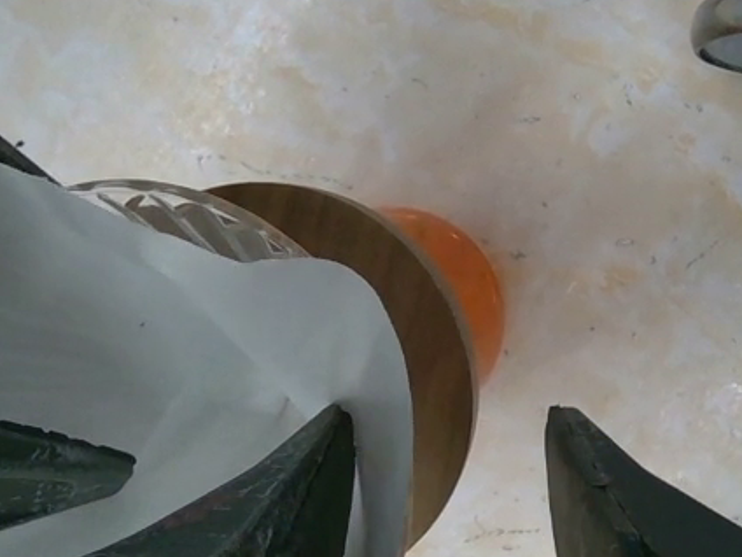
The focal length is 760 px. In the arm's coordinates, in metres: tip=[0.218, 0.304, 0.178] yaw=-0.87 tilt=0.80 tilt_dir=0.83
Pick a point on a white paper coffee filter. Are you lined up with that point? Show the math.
White paper coffee filter: pixel (11, 309)
Going straight down, the gripper lands at: (467, 399)
Offset right in the image: about -0.071 m
Offset up in the image: about 0.022 m
Image right, in the arm's axes = (cos(yaw), sin(yaw)) = (cos(-0.87), sin(-0.87)) = (0.645, -0.764)
Image up, in the arm's axes = (-sin(yaw), cos(yaw)) = (0.764, 0.645)
Move = offset right * image right + offset up * image up = -0.071 * (0.645, -0.764) + 0.022 * (0.764, 0.645) = (-0.029, 0.068) m
New position = tip + move = (0.218, 0.304) + (-0.029, 0.068) = (0.189, 0.372) m
Length of the move = sqrt((-0.029)^2 + 0.068^2) = 0.074 m
Lined up (within 0.02 m)? 0.074 >= 0.02, so no
